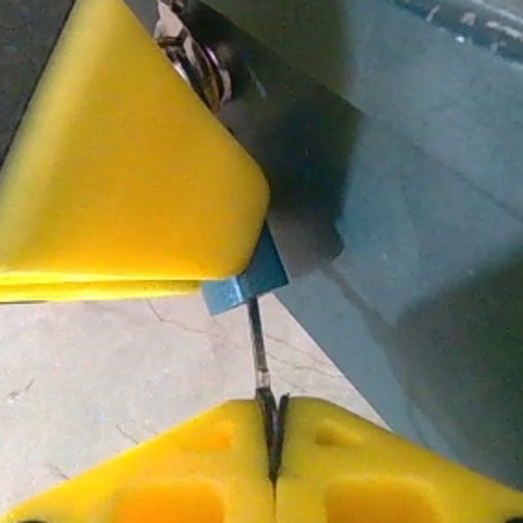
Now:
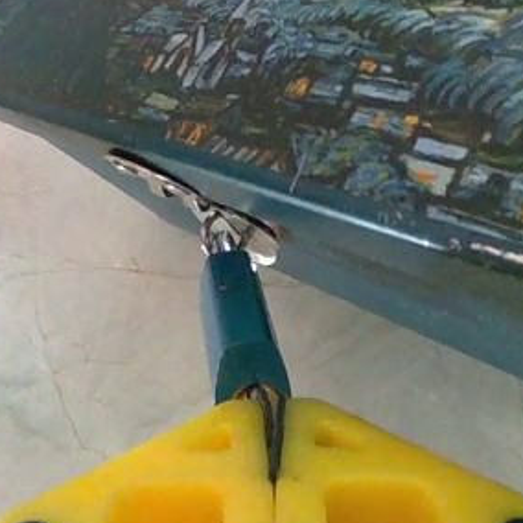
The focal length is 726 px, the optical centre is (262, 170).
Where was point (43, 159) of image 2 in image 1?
hidden
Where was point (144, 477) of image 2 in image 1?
on the gripper
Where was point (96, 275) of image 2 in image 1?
hidden
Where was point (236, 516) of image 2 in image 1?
on the gripper
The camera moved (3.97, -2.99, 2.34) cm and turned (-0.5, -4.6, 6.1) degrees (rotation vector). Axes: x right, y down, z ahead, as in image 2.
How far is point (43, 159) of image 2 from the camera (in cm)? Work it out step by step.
In image 1: hidden, so can't triangulate
Depth by eye ≈ 28.4 cm
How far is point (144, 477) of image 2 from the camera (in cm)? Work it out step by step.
In image 1: it moves with the camera, so can't triangulate
Depth by eye ≈ 7.2 cm
